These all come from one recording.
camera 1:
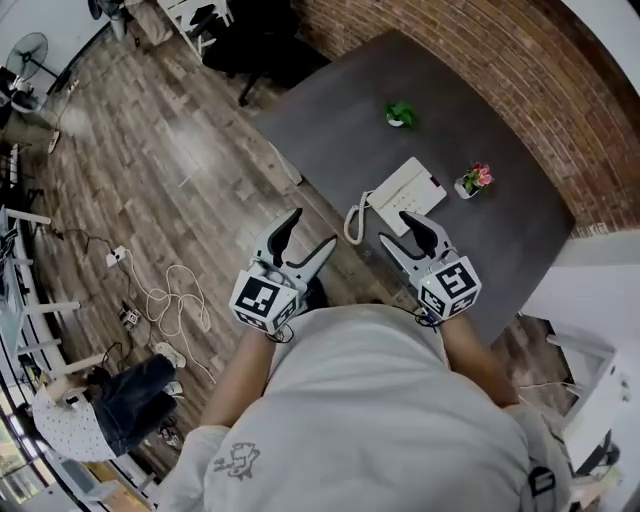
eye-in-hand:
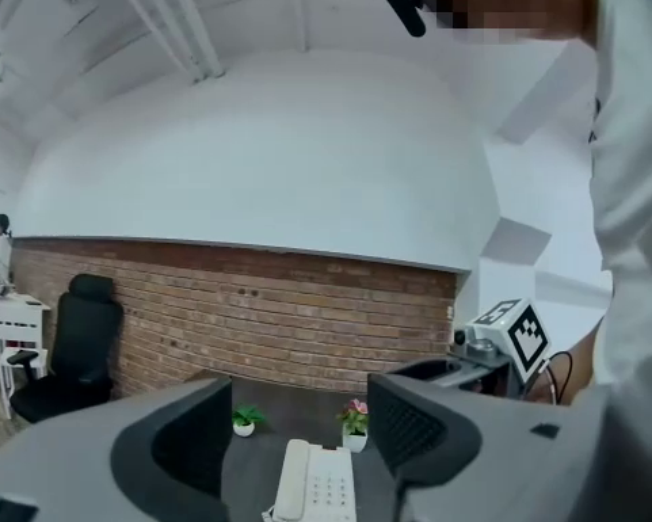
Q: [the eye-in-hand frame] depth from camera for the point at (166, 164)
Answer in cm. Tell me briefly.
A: Roughly 99.1 centimetres from the viewpoint.
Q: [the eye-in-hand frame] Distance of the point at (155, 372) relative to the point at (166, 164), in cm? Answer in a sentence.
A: They're about 130.2 centimetres apart.
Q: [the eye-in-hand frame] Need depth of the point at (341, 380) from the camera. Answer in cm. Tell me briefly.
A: Roughly 93.0 centimetres.
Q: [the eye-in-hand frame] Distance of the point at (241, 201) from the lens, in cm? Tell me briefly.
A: About 94.9 centimetres from the camera.
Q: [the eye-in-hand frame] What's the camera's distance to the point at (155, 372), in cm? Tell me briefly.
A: Around 87.0 centimetres.
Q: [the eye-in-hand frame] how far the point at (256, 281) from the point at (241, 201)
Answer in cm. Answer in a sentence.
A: They're about 41.7 centimetres apart.
